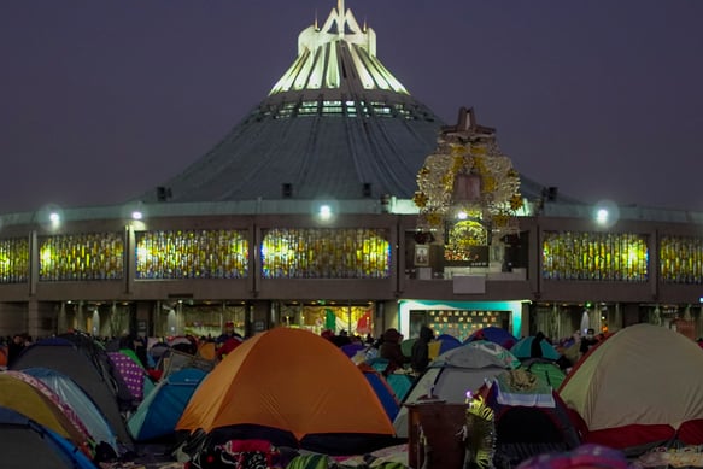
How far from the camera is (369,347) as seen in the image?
102 feet

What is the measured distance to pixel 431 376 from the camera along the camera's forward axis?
67.1ft

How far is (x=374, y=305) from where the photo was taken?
57.9 metres

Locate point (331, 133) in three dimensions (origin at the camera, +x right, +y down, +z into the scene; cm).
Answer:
(-92, -456, 6925)

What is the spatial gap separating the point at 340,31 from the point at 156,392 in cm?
5807

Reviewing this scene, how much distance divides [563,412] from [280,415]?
3.14 metres

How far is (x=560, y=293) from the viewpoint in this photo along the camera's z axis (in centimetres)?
5863

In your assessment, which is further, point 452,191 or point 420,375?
point 452,191

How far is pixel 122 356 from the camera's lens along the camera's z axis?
85.0 feet

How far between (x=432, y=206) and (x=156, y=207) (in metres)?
12.8

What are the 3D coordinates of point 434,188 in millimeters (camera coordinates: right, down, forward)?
(2828, -1558, 52416)

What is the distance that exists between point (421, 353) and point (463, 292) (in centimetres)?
3056

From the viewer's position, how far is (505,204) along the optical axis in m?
52.1

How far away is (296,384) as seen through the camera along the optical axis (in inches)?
662

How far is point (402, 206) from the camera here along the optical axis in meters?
59.2

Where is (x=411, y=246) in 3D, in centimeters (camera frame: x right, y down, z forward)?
(227, 45, 5803)

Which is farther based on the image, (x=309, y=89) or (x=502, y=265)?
(x=309, y=89)

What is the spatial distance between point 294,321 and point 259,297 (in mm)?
2279

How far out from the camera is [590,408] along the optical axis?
1744cm

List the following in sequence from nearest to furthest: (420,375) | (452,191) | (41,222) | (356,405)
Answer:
1. (356,405)
2. (420,375)
3. (452,191)
4. (41,222)

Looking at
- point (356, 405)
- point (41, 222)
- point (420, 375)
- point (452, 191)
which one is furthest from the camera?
point (41, 222)

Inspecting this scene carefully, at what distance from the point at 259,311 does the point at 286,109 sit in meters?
16.6

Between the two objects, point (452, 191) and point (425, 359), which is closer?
point (425, 359)
